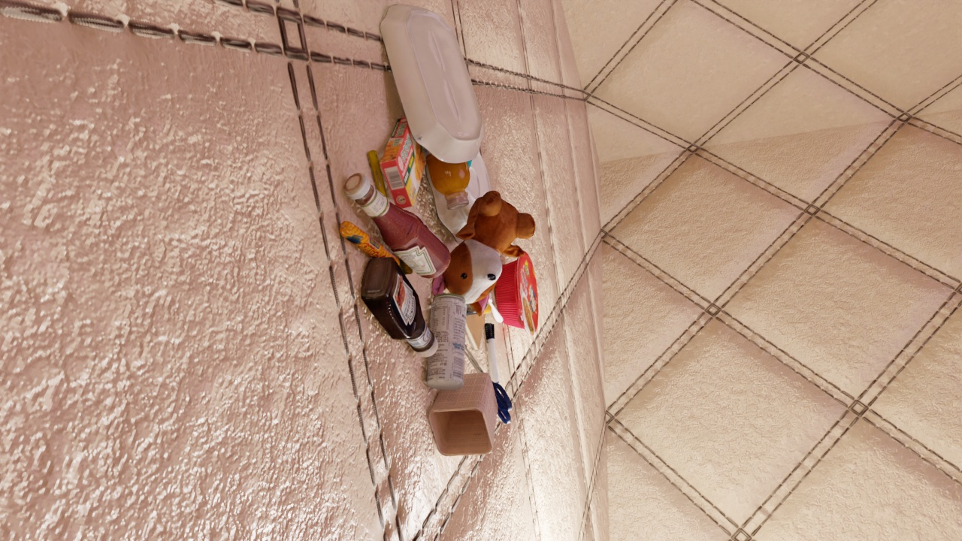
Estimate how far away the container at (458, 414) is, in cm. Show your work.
Opposite edges: (466, 373), (466, 455)
Actual size across the view ~ 13.1 cm
Size in pixels = 455 - 373 = 82 px
Focal length ~ 690 px
Distance from the camera = focal length * actual size / size in pixels = 690 * 13.1 / 82 = 110.2 cm
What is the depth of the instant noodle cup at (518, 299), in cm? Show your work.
Opposite edges: (524, 253), (532, 334)
Actual size across the view ~ 18.2 cm
Size in pixels = sqrt((532 - 524)**2 + (334 - 253)**2) = 81 px
Distance from the camera = focal length * actual size / size in pixels = 690 * 18.2 / 81 = 155.0 cm
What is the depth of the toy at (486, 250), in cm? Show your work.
Opposite edges: (512, 204), (451, 294)
Actual size across the view ~ 18.1 cm
Size in pixels = sqrt((512 - 451)**2 + (294 - 204)**2) = 109 px
Distance from the camera = focal length * actual size / size in pixels = 690 * 18.1 / 109 = 114.6 cm
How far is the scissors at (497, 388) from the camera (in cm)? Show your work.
Opposite edges: (467, 349), (506, 424)
Actual size across the view ~ 14.6 cm
Size in pixels = sqrt((506 - 467)**2 + (424 - 349)**2) = 85 px
Distance from the camera = focal length * actual size / size in pixels = 690 * 14.6 / 85 = 118.5 cm
